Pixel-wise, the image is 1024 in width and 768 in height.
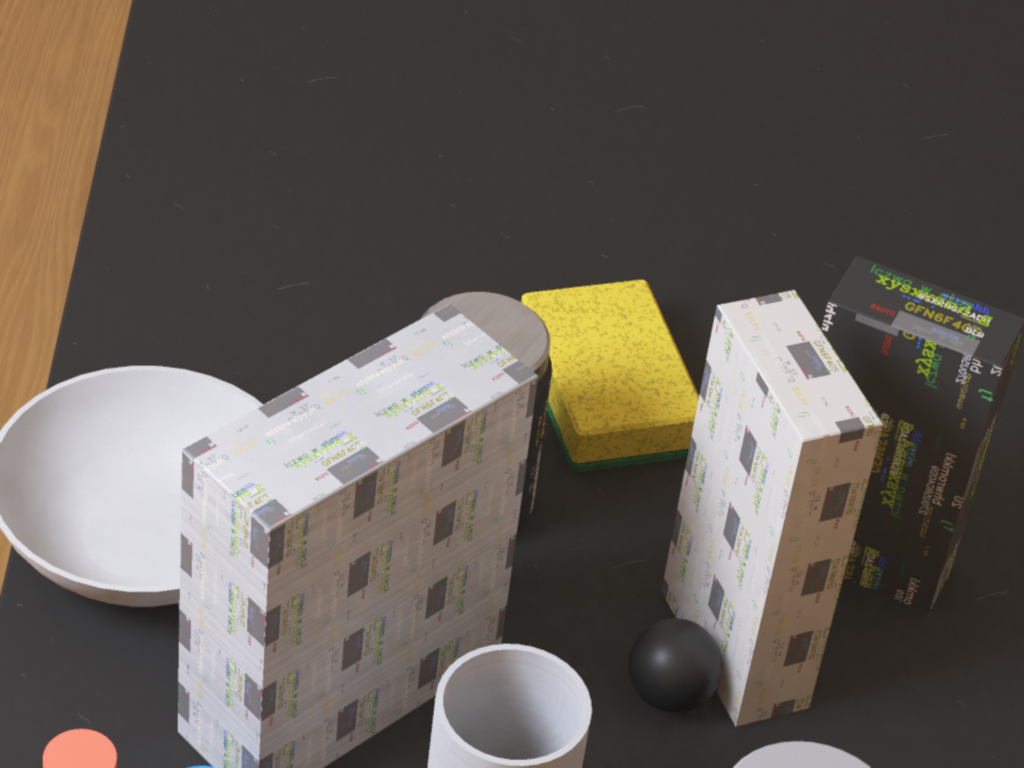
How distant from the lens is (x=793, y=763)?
1186mm

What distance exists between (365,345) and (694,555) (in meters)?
0.26

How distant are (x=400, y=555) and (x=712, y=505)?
166mm

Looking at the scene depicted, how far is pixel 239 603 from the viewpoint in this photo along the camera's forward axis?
3.921 feet

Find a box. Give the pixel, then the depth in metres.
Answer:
(769, 501), 1.248 metres

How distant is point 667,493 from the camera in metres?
1.45

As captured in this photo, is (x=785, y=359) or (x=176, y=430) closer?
(x=785, y=359)

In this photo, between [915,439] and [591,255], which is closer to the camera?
[915,439]

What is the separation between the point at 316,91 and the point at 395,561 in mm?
505

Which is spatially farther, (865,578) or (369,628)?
(865,578)

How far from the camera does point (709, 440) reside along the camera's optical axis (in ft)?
4.26

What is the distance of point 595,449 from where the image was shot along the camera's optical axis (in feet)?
4.73

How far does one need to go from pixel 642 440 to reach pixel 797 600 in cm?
18.9

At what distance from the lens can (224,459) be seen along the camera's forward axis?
1169 mm

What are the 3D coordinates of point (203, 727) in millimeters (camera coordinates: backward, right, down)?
(-1279, -142, 159)

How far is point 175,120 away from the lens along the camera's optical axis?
5.349ft

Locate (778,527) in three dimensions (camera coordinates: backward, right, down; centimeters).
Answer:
(-124.4, 12.0, 6.4)

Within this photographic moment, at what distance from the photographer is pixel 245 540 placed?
1.17 metres
